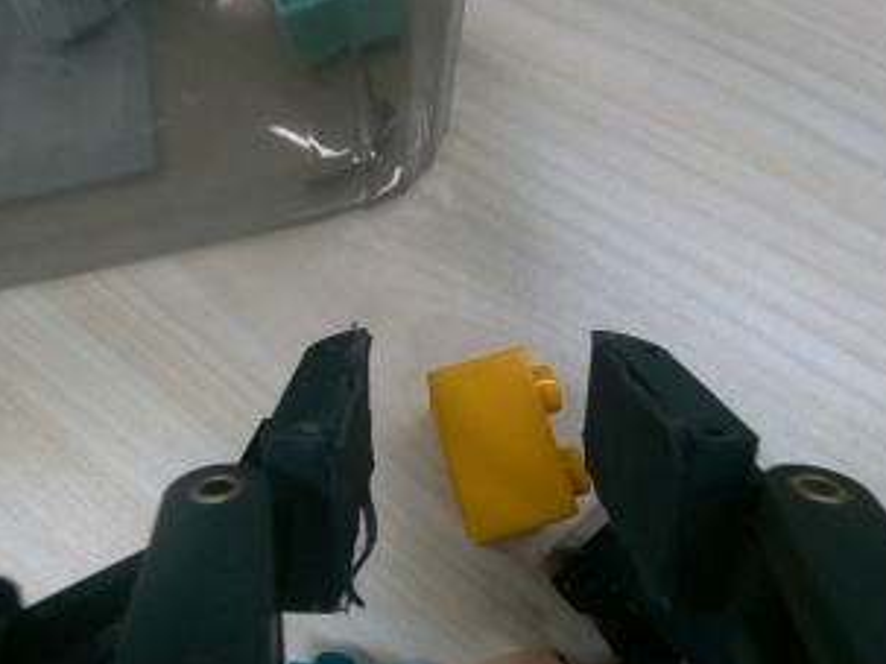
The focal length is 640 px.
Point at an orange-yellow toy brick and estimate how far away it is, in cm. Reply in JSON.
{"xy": [519, 478], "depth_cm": 11.2}
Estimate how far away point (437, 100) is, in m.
0.175
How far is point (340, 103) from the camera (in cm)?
17.4
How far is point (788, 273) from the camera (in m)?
0.156
